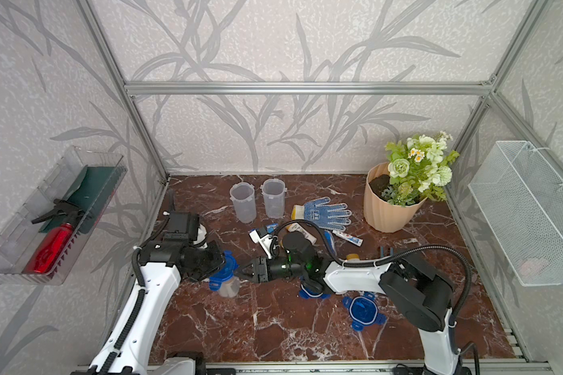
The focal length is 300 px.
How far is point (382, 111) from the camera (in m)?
1.062
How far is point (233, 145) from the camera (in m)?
1.163
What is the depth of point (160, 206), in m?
1.141
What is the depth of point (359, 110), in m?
1.057
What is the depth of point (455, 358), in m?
0.634
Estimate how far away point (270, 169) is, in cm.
125.6
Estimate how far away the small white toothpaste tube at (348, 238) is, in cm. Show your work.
True size ≈ 11.4 cm
Edges: (332, 232), (363, 243)
Size in pixels = √((363 − 332)² + (243 − 232)²) = 33 px
Depth = focal length × true size / size in pixels = 300 × 11.4 / 33 = 103.6 cm
